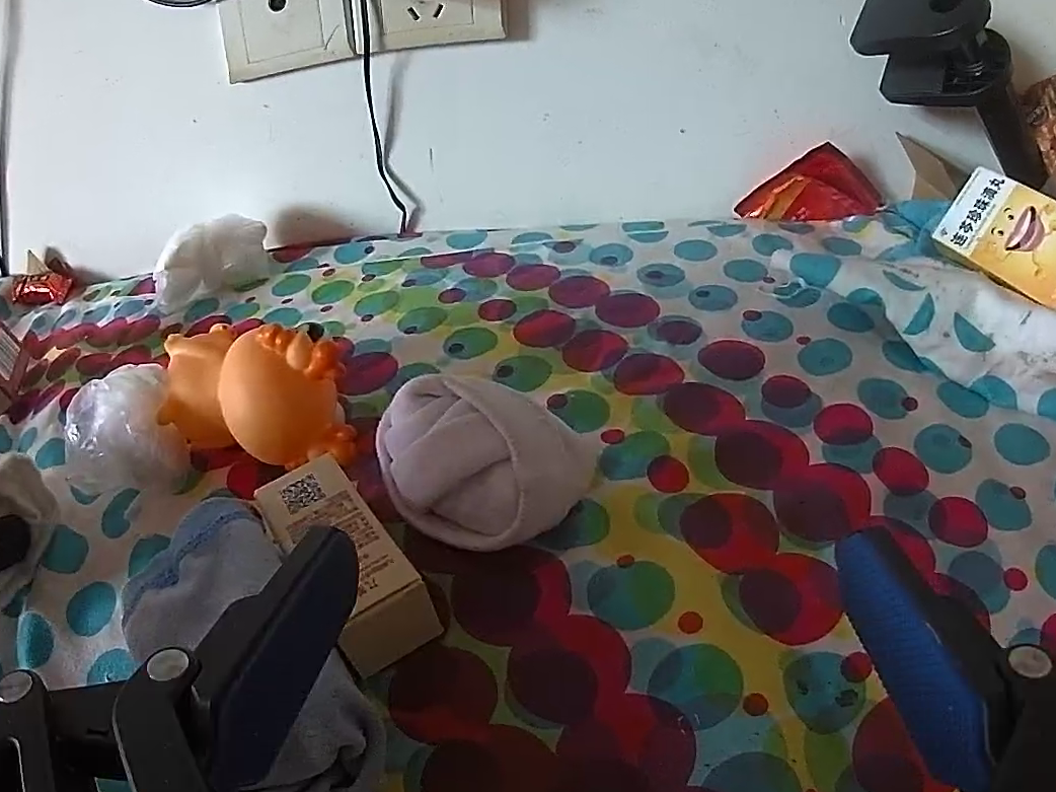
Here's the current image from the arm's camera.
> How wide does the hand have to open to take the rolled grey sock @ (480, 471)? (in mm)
62mm
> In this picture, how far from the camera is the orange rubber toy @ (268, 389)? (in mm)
193mm
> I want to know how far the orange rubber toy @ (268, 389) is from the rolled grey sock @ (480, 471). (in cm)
8.6cm
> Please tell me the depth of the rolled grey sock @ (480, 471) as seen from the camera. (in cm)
17.1cm
